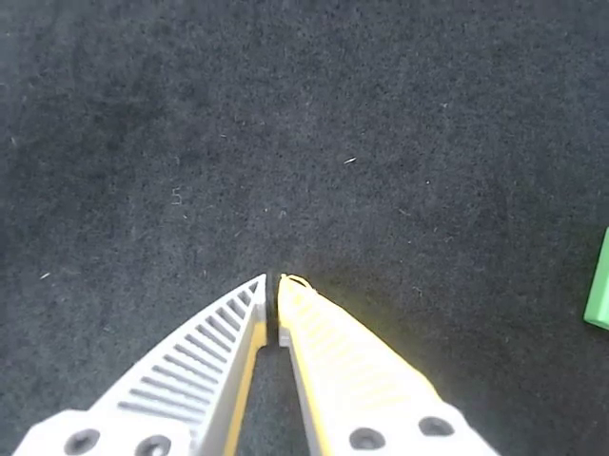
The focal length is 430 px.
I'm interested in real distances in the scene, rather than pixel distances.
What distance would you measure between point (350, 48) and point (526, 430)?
145mm

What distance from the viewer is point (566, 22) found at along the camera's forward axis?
0.17m

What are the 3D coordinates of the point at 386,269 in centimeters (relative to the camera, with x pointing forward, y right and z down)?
(14.9, 3.2, 1.6)

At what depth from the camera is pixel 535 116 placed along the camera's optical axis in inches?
6.25

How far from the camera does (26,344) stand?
0.475 ft

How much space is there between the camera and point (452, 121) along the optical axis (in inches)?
6.24

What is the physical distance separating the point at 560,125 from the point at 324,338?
122 mm

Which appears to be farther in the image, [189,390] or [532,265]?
[532,265]

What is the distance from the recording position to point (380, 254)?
150mm

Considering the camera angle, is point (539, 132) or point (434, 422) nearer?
point (434, 422)

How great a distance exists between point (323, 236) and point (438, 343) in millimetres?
52

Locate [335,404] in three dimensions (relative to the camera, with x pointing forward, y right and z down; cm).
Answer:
(8.4, 0.8, 3.5)

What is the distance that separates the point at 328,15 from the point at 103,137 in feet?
0.32

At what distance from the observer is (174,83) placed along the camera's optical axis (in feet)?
0.53

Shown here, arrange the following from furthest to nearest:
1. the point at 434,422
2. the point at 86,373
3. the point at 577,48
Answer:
the point at 577,48
the point at 86,373
the point at 434,422

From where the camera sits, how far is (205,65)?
163 millimetres

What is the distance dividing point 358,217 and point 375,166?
0.02 m

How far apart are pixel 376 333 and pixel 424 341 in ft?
0.05

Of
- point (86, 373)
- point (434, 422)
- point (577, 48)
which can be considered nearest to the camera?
point (434, 422)

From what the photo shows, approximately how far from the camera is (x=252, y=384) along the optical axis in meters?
0.14

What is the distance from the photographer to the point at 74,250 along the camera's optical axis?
0.15m

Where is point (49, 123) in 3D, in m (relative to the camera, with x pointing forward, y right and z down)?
(0.159, -0.090, -0.037)
